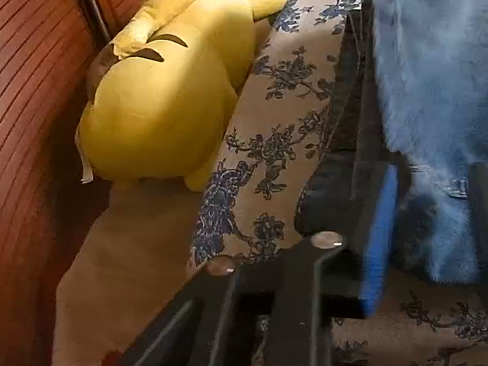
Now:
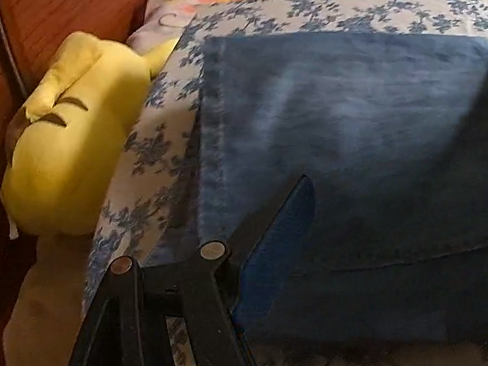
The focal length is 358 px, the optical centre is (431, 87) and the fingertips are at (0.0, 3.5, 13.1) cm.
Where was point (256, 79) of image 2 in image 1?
out of view
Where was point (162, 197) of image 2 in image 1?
[310, 123]
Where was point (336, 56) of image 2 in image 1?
out of view
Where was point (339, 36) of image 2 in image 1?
out of view
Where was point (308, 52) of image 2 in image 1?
out of view
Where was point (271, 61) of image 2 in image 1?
out of view
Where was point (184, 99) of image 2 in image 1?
[324, 24]
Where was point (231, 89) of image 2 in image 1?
out of view
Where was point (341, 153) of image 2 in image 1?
out of view
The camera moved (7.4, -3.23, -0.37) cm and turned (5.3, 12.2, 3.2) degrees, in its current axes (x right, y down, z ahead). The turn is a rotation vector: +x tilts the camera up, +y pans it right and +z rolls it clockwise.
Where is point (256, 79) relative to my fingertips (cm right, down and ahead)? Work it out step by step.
In image 1: out of view, so can't triangulate
Depth ≈ 23.1 cm
Right of the camera ≈ -12.3 cm
Down from the camera ≈ -0.5 cm
Offset = (right, down, depth) - fingertips = (-12.3, -0.5, 23.1) - (0.0, 3.5, 13.1) = (-12.3, -4.0, 10.0) cm
Between the fingers? no
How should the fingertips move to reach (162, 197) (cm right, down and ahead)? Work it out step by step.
In image 1: (310, 123)
Lens distortion: too large to triangulate
Depth ≈ 18.9 cm
Right of the camera ≈ -18.8 cm
Down from the camera ≈ 7.7 cm
Offset = (right, down, depth) - fingertips = (-18.8, 7.7, 18.9) - (0.0, 3.5, 13.1) = (-18.8, 4.2, 5.8) cm
Between the fingers? no
